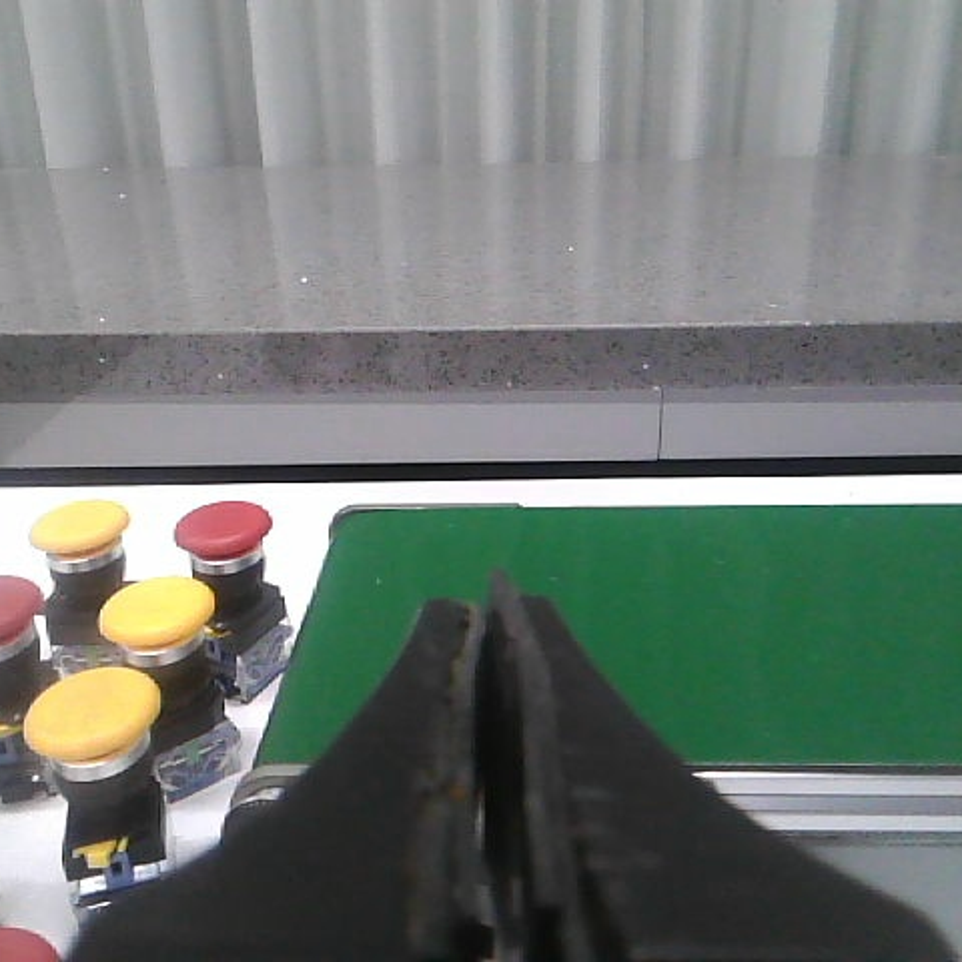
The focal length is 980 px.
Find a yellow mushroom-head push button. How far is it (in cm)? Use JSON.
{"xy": [157, 616], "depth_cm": 33.7}
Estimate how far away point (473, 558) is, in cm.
37.6
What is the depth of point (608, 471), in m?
0.598
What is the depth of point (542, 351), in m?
0.558
